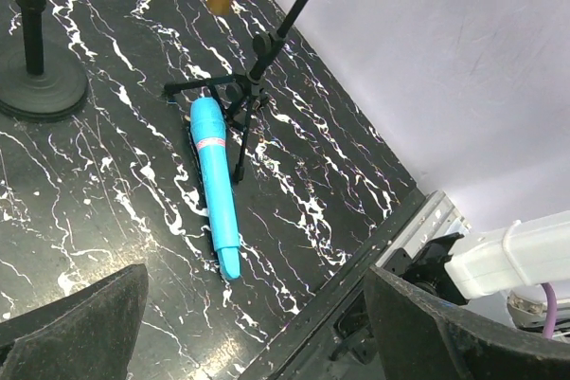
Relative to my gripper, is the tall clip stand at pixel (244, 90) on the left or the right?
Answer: left
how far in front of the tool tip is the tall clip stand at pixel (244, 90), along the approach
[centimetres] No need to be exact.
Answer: 34
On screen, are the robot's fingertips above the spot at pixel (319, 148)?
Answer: no
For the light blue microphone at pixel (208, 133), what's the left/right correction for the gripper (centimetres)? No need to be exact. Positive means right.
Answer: -6
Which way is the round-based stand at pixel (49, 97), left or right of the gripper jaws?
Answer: left
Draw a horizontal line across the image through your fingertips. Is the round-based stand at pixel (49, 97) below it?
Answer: no
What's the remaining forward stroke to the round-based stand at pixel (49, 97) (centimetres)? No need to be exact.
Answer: 30
